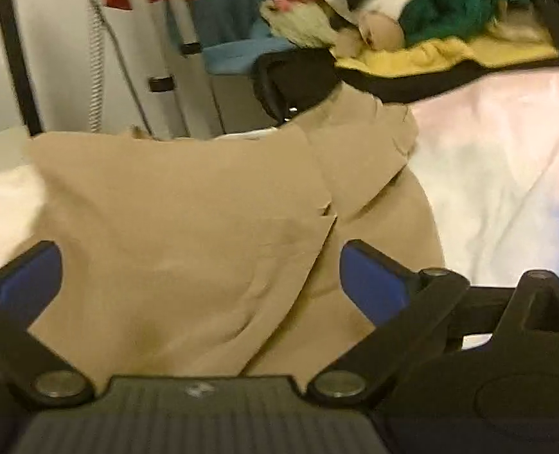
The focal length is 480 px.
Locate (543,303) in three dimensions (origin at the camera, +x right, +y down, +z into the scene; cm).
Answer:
(5.2, 1.7, 8.3)

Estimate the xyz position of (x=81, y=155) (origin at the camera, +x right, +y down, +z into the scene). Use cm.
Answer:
(-12.6, -4.4, 28.3)

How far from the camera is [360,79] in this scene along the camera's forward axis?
854mm

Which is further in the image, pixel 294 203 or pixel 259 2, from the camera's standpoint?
pixel 259 2

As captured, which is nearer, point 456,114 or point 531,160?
point 531,160

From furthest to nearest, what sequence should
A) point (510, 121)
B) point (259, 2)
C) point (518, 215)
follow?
point (259, 2)
point (510, 121)
point (518, 215)

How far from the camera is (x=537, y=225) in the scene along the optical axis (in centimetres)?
26.5

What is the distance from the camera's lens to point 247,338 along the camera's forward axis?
22.0 centimetres

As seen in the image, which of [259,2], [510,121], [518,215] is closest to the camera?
[518,215]

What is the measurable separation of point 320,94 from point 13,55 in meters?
0.621

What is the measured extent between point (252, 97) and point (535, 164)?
0.922 metres

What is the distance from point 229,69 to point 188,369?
0.922m

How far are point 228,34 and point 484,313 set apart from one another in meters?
1.250

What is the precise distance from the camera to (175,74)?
37.45 inches

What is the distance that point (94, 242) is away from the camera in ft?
0.813

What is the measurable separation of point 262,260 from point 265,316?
1.32 inches

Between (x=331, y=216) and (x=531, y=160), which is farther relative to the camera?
(x=531, y=160)

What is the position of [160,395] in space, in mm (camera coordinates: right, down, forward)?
(-14, 22, 58)

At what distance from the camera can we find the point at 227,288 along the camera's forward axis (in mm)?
236

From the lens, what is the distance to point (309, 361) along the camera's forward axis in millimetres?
220

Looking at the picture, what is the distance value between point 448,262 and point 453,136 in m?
0.124

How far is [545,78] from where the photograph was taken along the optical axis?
370 mm

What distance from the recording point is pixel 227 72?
103.0 centimetres
